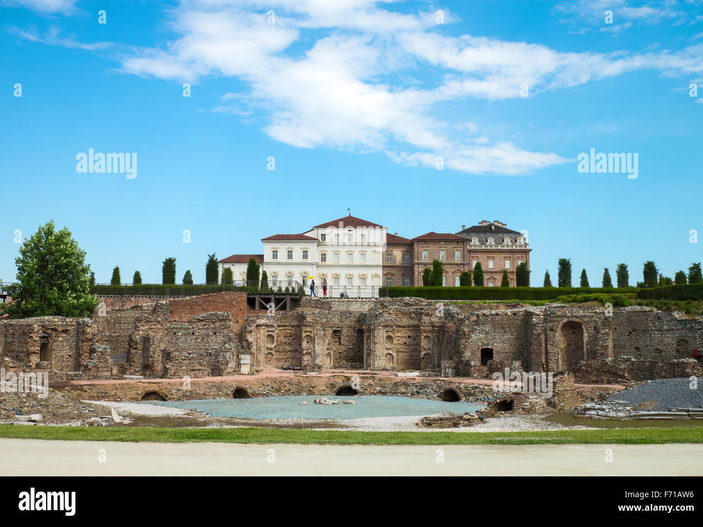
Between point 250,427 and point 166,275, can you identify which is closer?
point 250,427

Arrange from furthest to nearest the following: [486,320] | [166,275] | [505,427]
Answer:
[166,275], [486,320], [505,427]

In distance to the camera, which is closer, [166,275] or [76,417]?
[76,417]

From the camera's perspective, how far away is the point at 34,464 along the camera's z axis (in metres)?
12.2

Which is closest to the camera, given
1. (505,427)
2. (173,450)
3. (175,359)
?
(173,450)

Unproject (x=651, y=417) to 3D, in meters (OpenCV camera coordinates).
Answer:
(11.29, 5.81, 22.85)

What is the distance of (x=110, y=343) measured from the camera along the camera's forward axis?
43.4 m

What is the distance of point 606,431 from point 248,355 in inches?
1003

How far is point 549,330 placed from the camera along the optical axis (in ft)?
133

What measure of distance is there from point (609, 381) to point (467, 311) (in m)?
18.4

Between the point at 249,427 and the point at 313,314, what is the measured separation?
28278 millimetres

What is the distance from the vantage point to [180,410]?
82.9ft

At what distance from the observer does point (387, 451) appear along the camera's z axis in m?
14.5

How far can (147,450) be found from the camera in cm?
1442

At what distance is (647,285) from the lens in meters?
64.8

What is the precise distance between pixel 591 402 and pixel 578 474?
17856mm

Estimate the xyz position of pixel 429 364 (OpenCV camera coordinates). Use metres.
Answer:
(5.96, 7.73, 46.67)

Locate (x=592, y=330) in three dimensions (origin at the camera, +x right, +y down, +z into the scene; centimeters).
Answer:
(1626, 451, 4090)

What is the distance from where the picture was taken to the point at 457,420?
2278 centimetres

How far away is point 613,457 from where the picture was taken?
13.3 meters

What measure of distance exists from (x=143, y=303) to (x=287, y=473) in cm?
4864

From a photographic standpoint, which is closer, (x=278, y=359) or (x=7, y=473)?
(x=7, y=473)

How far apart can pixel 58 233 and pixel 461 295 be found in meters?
42.2
